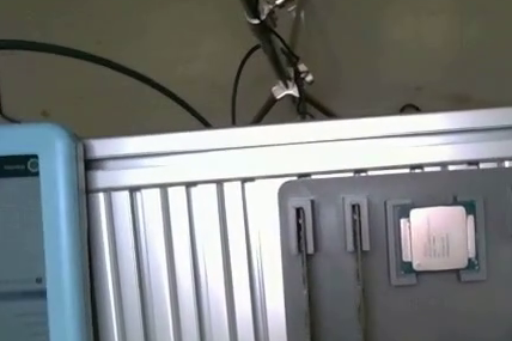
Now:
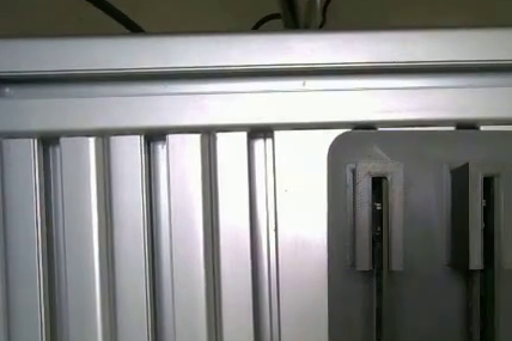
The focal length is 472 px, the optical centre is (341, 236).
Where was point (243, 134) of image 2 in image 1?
[238, 182]
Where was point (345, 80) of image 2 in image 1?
[290, 150]
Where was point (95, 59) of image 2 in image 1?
[156, 146]
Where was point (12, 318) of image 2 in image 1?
[122, 286]
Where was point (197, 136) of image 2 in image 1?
[214, 185]
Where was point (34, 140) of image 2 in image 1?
[127, 191]
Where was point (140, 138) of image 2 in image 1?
[183, 187]
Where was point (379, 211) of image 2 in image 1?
[300, 223]
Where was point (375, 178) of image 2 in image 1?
[297, 208]
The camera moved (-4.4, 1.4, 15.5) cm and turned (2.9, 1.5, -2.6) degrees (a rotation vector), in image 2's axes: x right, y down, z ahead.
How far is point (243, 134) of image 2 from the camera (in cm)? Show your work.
In image 1: (238, 182)
Lens distortion: small
With the camera's turn undone = (238, 182) rotated by (-2.9, -1.5, 2.6) degrees = (228, 201)
Disparity in y = 201 - 134 = 67 px
Pixels from centre = 201 - 236 = -35 px
Depth = (focal length * move down - pixels from centre * move ahead) / disparity = (472 * 1.4 - (-35) * 15.5) / 67 = (660.8 - (-542.5)) / 67 = 1203.3 / 67 = 18.0 cm
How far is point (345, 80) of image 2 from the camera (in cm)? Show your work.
In image 1: (290, 150)
Lens distortion: small
With the camera's turn undone = (290, 150) rotated by (-2.9, -1.5, 2.6) degrees = (281, 172)
Disparity in y = 172 - 80 = 92 px
Pixels from centre = 172 - 236 = -64 px
Depth = (focal length * move down - pixels from centre * move ahead) / disparity = (472 * 1.4 - (-64) * 15.5) / 92 = (660.8 - (-992)) / 92 = 1652.8 / 92 = 18.0 cm
